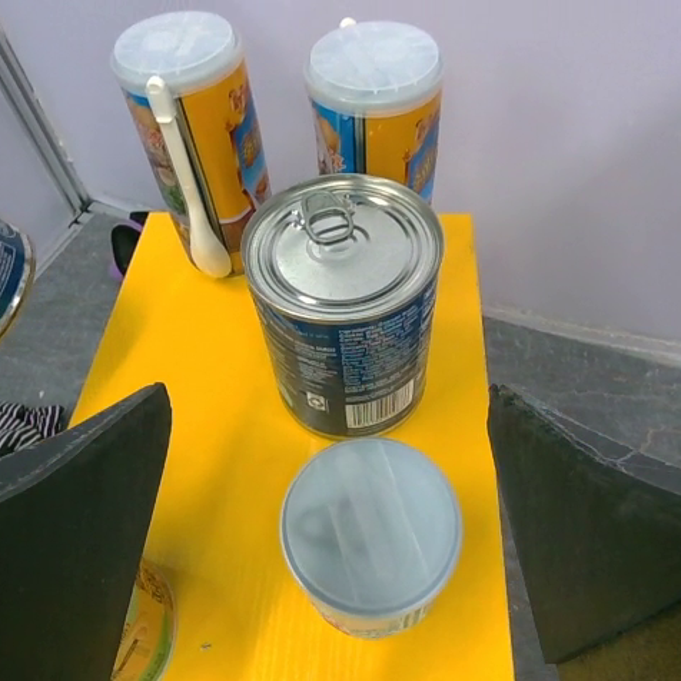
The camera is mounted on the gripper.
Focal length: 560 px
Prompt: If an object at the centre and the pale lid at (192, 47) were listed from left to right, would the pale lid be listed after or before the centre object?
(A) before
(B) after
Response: (A) before

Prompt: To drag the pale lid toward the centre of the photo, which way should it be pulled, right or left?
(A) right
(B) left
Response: (A) right

